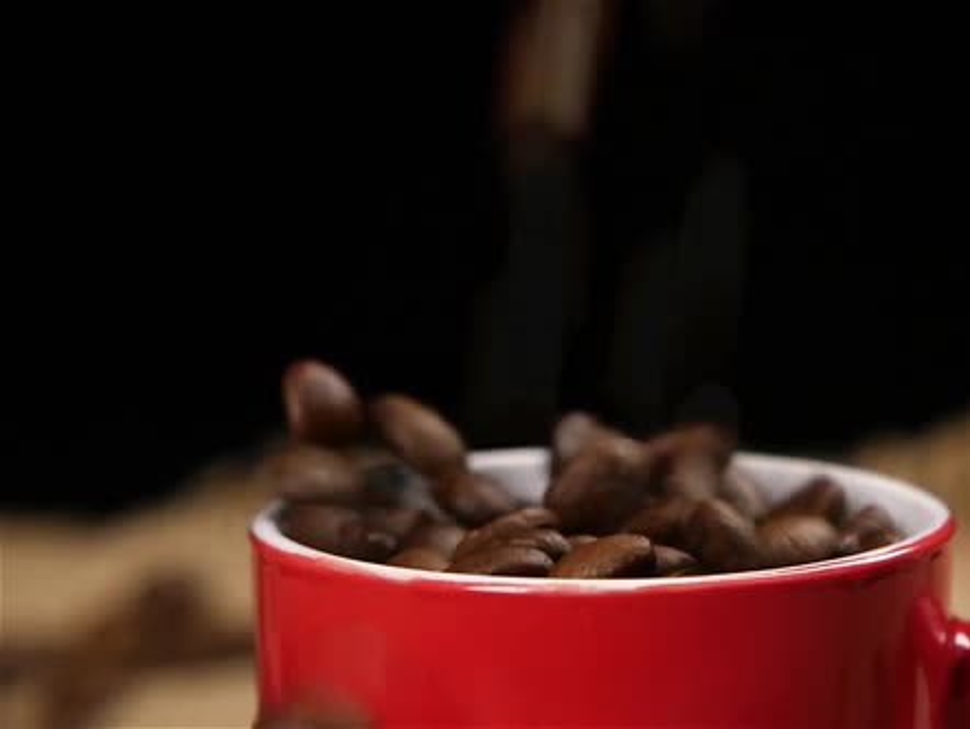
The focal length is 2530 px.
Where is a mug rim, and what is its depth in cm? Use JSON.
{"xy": [617, 587], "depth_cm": 23.3}
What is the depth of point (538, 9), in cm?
31.3
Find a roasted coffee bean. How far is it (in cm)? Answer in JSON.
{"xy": [336, 532], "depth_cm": 25.6}
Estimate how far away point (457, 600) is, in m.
0.235
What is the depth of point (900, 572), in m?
0.247
